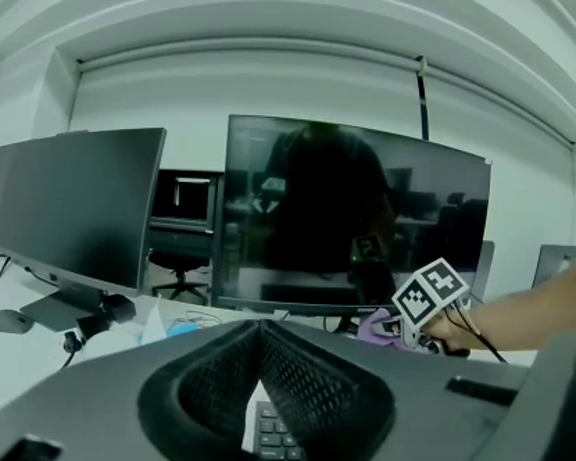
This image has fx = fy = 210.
Question: which is nearer, point (78, 122) or point (360, 150)
Answer: Point (360, 150)

Question: What depth would a depth sensor at the camera report for point (435, 182), in metres?
Answer: 0.410 metres

Question: What's the depth to point (439, 146), in metres?
Answer: 0.397 metres

Question: Which has the larger distance to the camera, point (422, 322) or point (346, 96)?
Answer: Point (346, 96)

Question: how far point (422, 322) from point (78, 122)
Answer in metres.
Answer: 1.534 metres

Question: In three-dimensional space, how far apart are point (439, 146) and point (346, 96), in metres?
Answer: 0.565 metres

Question: the depth at point (175, 170), in metres?
Answer: 0.778 metres

